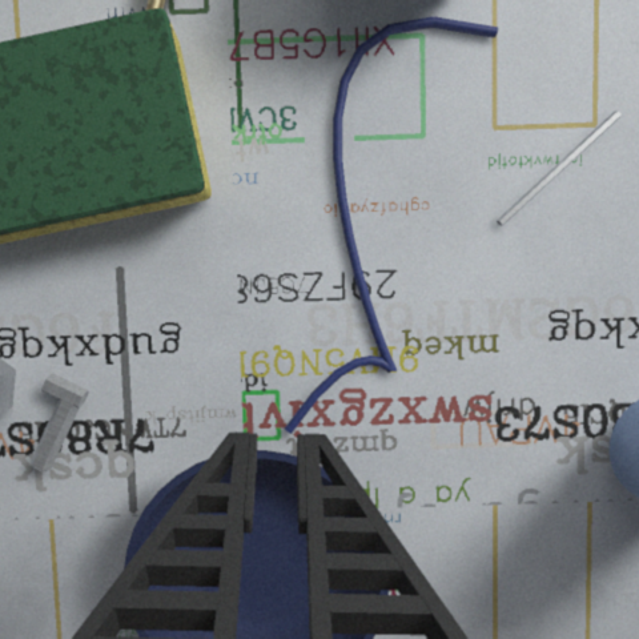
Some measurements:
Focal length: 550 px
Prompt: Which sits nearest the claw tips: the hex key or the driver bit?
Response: The hex key

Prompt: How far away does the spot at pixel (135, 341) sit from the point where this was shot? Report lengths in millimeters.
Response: Roughly 211 mm

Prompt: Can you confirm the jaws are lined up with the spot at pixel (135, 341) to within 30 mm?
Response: No

